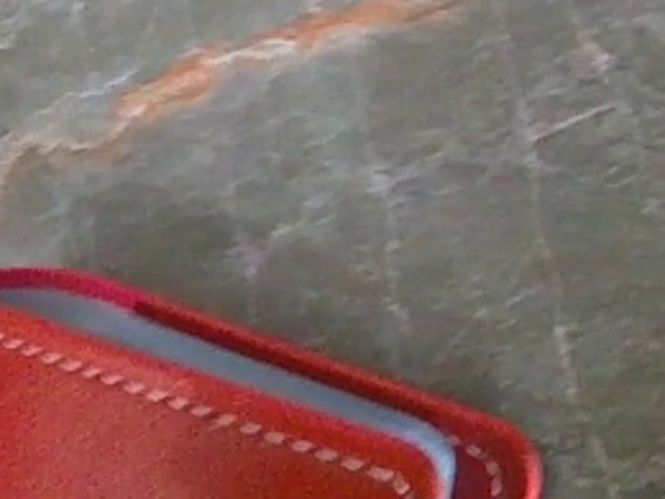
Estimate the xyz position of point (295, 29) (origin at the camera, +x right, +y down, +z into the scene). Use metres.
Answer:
(-0.005, -0.027, 0.121)

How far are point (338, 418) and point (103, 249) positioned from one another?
56mm

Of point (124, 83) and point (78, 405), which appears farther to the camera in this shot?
point (124, 83)

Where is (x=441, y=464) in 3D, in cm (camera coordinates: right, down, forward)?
(1.0, 2.0, 9.6)

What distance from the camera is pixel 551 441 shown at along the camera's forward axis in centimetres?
10.9

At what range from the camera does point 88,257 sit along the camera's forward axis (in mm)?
143

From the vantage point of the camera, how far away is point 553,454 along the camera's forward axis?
10.9cm

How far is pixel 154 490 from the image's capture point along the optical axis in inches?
4.30

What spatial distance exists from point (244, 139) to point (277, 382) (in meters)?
0.034

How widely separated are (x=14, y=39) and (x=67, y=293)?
4.5 cm

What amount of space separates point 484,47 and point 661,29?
0.019 m

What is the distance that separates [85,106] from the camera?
0.140 meters

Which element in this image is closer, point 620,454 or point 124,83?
point 620,454

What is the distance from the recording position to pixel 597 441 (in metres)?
0.106

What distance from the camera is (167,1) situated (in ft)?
0.431

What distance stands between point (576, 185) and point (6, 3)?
0.300 ft

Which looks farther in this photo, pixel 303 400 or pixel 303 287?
pixel 303 287

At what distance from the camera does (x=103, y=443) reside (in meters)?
0.113

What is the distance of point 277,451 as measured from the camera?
0.332 feet

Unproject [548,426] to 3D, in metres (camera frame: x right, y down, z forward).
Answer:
(0.023, 0.019, 0.109)
